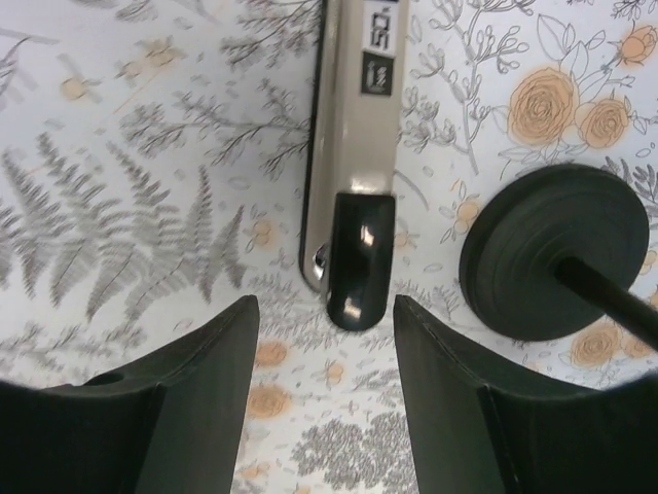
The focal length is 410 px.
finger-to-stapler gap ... 0.037 m
